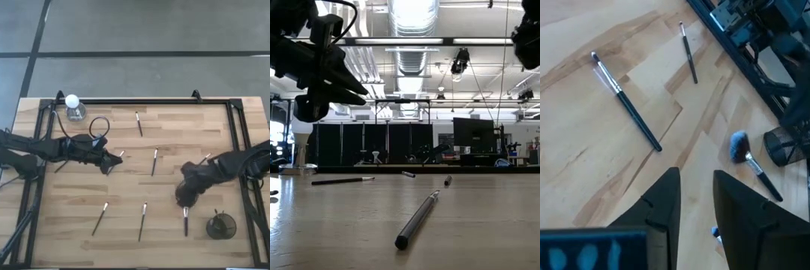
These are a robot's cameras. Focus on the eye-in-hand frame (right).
For the fingers to line up with the big brush @ [753, 164], the hand should shift 120 mm right.
The cup @ [794, 144] sits 435 mm from the gripper's fingertips.
The forward offset of the big brush @ [753, 164] from the gripper's fingertips along the gripper's axis is 284 mm.
